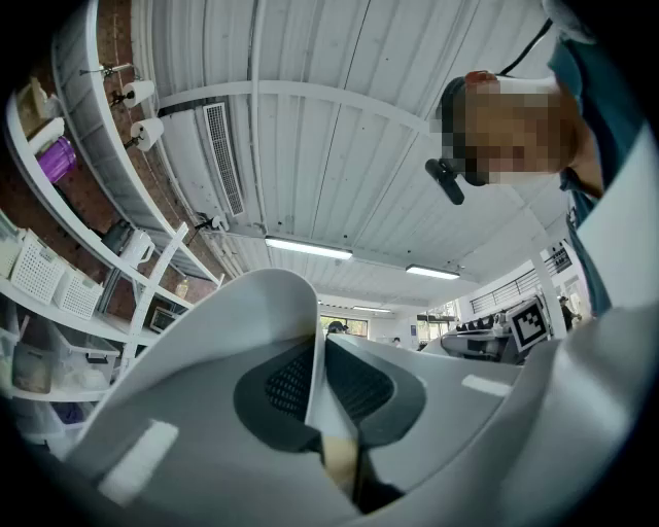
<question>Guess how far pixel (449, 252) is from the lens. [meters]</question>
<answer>Approximately 2.43 m.</answer>
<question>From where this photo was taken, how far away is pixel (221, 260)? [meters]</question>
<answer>Approximately 2.56 m.</answer>
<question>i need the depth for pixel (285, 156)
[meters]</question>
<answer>Approximately 1.41 m.</answer>
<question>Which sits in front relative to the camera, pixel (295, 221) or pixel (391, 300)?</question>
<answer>Pixel (295, 221).</answer>
